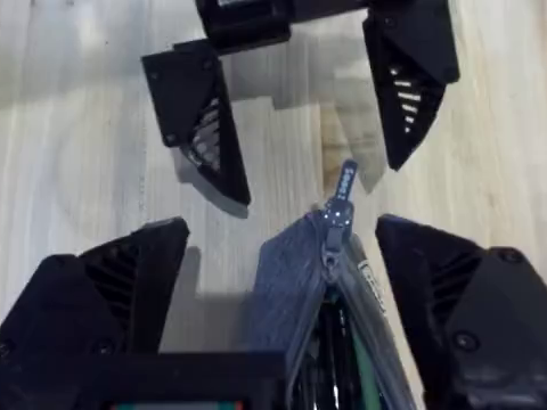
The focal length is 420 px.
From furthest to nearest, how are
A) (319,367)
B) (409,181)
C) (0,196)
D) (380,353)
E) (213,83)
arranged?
1. (409,181)
2. (0,196)
3. (319,367)
4. (213,83)
5. (380,353)

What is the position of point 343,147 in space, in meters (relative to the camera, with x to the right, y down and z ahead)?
(0.057, -0.047, 0.340)

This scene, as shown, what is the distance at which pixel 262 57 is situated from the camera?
345 mm

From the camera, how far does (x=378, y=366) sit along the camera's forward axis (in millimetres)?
216

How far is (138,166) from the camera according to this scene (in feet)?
1.032

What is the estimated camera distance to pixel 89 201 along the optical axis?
1.002 ft

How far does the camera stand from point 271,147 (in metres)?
0.331

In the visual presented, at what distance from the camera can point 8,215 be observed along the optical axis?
0.972ft

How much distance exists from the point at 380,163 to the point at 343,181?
128mm

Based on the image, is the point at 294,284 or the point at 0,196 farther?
the point at 0,196

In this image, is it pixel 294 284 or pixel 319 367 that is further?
pixel 319 367

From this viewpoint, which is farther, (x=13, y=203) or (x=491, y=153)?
(x=491, y=153)

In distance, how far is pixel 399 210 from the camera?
33.6 centimetres

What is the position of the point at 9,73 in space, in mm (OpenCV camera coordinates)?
(-198, -99, 314)

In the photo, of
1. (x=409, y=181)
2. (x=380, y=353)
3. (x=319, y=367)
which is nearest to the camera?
(x=380, y=353)

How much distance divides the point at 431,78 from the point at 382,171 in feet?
0.364

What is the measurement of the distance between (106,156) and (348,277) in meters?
0.201

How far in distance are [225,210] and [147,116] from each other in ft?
0.309

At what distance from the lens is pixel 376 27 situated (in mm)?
236

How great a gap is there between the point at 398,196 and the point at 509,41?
19.2cm

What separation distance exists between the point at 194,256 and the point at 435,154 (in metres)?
0.216

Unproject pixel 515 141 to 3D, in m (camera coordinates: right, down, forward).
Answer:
(0.213, -0.056, 0.363)

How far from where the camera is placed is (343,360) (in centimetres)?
27.0
